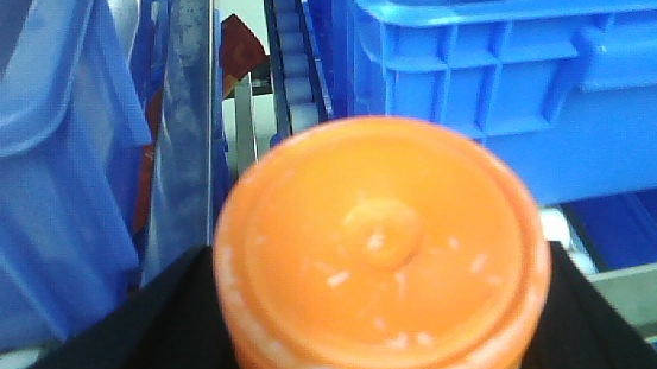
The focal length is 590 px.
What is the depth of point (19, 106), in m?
0.210
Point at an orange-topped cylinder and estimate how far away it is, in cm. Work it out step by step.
Location: (380, 260)
Opposite edges: (214, 270), (550, 270)
Size in pixels = 550 - 214 = 336 px
Physical size ≈ 4.8 cm
Depth = focal length * physical size / size in pixels = 590 * 4.8 / 336 = 8.4 cm
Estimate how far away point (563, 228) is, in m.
0.392
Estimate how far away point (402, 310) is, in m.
0.078
